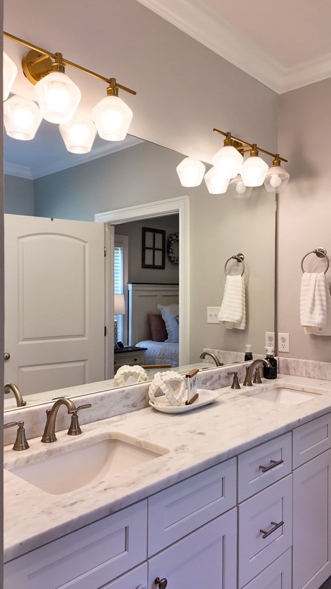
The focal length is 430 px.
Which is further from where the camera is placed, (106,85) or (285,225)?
(285,225)

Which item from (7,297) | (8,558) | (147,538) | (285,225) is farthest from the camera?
(285,225)

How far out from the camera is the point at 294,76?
2.48 m

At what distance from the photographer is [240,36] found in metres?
2.17

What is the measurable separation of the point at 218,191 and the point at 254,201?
342 millimetres

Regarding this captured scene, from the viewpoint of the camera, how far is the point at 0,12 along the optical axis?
1.97ft

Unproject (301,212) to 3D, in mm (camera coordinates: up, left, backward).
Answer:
(479, -792, -2498)

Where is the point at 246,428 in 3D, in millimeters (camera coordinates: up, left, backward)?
(-475, -288, -1525)

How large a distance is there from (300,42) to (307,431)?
191 cm

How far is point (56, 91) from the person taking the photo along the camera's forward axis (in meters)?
1.39

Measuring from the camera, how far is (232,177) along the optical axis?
2.24m

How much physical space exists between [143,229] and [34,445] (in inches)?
39.9

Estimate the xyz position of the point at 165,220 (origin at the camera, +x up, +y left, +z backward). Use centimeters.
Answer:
(36, 0, -207)

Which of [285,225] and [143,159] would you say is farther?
[285,225]

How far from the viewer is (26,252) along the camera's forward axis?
57.8 inches

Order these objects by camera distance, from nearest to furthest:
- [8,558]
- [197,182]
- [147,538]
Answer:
[8,558], [147,538], [197,182]

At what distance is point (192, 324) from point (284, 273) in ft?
2.46

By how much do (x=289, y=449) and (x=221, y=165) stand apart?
135 centimetres

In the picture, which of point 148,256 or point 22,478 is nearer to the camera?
point 22,478

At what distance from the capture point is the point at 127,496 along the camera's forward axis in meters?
1.01

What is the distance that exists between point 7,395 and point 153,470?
0.57 meters

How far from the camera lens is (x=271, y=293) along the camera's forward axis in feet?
8.41

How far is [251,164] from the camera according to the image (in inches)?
88.7
